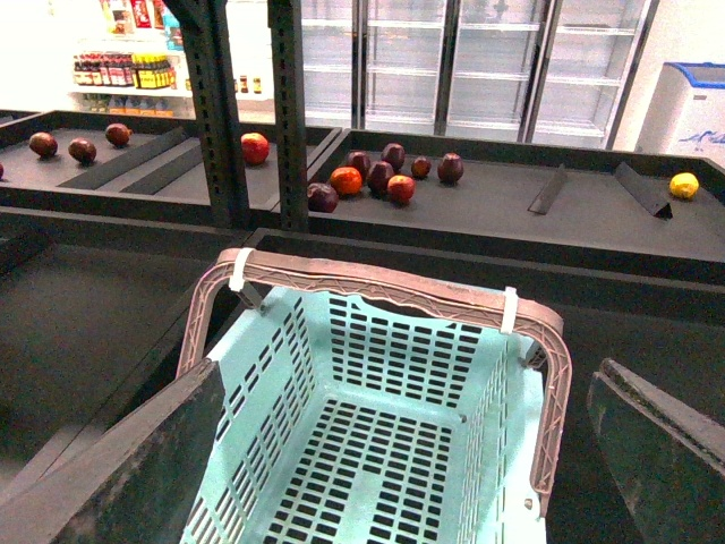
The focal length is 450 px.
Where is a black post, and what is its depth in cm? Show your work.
Pixel: (283, 62)
Opposite edges: (275, 116), (303, 114)
Span in the image = sqrt((303 - 275)**2 + (116 - 114)**2) = 28 px
Physical span ~ 5.0 cm
Depth = focal length * physical span / span in the image = 450 * 5.0 / 28 = 80.4 cm
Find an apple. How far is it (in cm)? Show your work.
Pixel: (401, 186)
Opposite edges: (387, 186), (413, 192)
Span in the image = sqrt((413 - 387)**2 + (192 - 186)**2) = 27 px
Physical span ~ 7.3 cm
Depth = focal length * physical span / span in the image = 450 * 7.3 / 27 = 121.7 cm
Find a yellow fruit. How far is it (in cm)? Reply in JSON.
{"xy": [683, 186], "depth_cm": 128.6}
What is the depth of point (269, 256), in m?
0.362
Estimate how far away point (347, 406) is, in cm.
60.9
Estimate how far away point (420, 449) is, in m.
0.555
